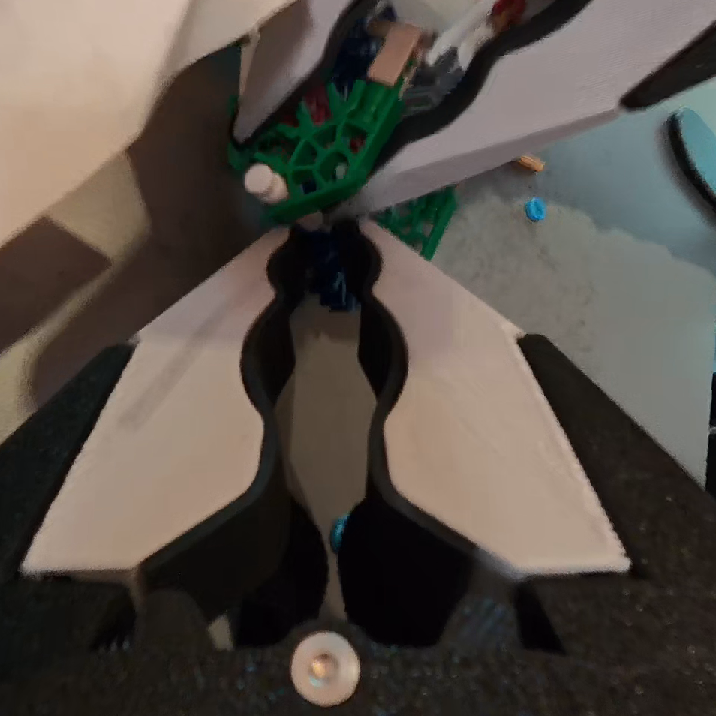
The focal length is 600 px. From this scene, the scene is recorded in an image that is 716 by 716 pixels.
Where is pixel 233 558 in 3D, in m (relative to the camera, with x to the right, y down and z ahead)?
(-0.014, 0.022, 0.072)

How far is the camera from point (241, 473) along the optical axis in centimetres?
7.5

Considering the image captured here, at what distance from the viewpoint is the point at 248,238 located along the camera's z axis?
166mm

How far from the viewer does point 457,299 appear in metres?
0.103

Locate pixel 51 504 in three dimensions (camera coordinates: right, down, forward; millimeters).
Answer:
(-35, 16, 71)

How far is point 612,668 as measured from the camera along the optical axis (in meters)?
0.060

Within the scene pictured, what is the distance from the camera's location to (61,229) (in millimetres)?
135

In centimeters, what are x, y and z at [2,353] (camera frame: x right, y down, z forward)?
(-7.4, -0.2, 12.4)

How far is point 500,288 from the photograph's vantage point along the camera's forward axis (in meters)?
0.230

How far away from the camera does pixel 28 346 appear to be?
12.7cm

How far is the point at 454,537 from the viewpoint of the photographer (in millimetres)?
69

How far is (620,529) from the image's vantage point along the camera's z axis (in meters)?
0.071
